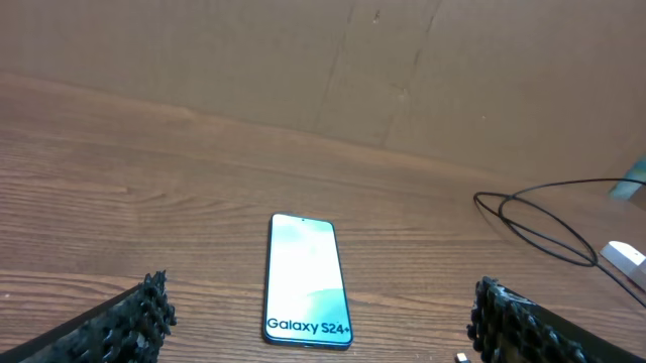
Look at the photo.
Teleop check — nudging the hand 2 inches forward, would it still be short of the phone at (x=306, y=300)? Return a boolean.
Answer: True
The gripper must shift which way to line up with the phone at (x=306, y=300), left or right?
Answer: Left
